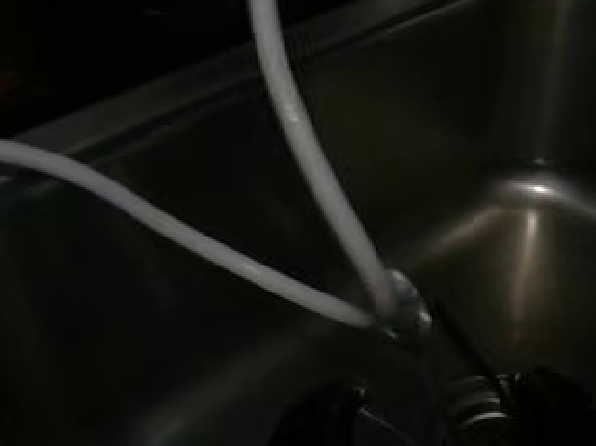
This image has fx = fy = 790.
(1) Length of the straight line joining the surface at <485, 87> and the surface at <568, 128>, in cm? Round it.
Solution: Approximately 8 centimeters.
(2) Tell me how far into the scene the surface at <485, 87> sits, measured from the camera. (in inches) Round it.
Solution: Approximately 23 inches.
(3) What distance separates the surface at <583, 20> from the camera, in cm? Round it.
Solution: Approximately 57 centimeters.
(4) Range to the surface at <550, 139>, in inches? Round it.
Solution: Approximately 24 inches.
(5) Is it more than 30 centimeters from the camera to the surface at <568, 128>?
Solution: Yep.
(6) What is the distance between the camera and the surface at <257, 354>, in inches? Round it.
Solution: Approximately 21 inches.
